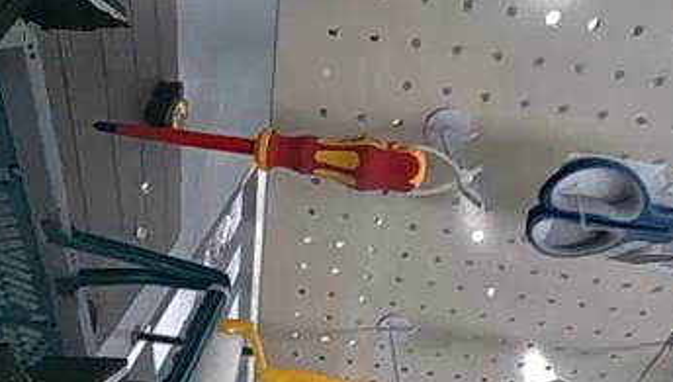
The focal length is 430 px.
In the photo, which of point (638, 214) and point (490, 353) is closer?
point (638, 214)

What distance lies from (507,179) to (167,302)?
279.6 cm

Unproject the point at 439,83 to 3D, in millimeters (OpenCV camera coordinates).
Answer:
(74, -77, 307)

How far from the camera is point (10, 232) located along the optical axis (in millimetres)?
277

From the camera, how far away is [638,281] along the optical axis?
37.2 cm

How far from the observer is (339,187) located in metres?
0.35

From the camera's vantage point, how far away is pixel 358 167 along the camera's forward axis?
24.8cm

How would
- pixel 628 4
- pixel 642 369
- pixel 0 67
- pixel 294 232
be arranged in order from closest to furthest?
pixel 0 67
pixel 628 4
pixel 294 232
pixel 642 369

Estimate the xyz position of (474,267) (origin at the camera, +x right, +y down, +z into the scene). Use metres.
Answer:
(0.123, 0.068, 0.376)

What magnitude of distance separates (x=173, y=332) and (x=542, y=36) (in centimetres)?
295.2

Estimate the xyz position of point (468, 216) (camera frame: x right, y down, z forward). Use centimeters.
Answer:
(11.0, 2.1, 35.4)

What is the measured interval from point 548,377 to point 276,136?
38.7 cm

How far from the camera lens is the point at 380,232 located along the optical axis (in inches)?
14.41

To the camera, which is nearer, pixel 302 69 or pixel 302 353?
pixel 302 69

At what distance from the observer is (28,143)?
248 millimetres

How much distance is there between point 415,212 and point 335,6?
0.17 meters

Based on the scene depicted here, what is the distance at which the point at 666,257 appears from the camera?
27.2 cm

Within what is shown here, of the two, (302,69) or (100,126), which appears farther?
(302,69)

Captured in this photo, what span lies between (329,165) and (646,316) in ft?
1.15

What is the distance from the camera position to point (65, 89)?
1.631 ft

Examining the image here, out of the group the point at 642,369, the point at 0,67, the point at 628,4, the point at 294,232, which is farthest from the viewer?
the point at 642,369

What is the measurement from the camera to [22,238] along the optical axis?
0.28 metres

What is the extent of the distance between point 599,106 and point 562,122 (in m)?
0.03
